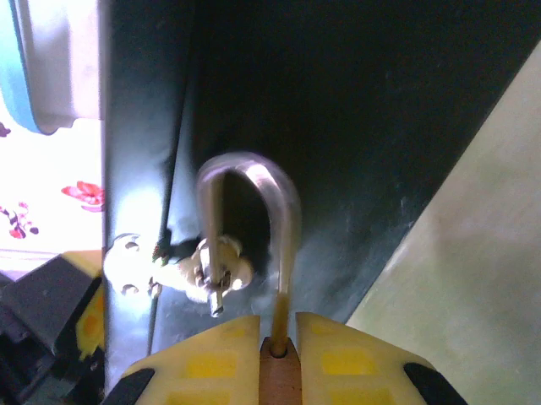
[request] What's the distance from my viewpoint to the point at 391,325? Answer in a sentence.
[reply] I'd estimate 10.3 cm.
[request] By how much does the camera's distance to the point at 41,375 exceed its distance to the padlock seen at 279,377? Tell me briefly.
[reply] by 7.1 cm
[request] How far apart, point to point, are the hasp seen at 201,270 and the shackle seen at 254,173? Tell me briefly.
[reply] Around 2.9 cm.
[request] distance camera the point at 239,143
Tell me briefly.
[reply] About 7.0 cm from the camera.
[request] So how far is the point at 41,375 from the padlock seen at 279,377? Tell me briefly.
[reply] Roughly 13.1 cm.
[request] Report the point-to-point distance between the point at 167,332 and the point at 323,60. Tell me briefly.
[reply] Somewhere around 9.7 cm.
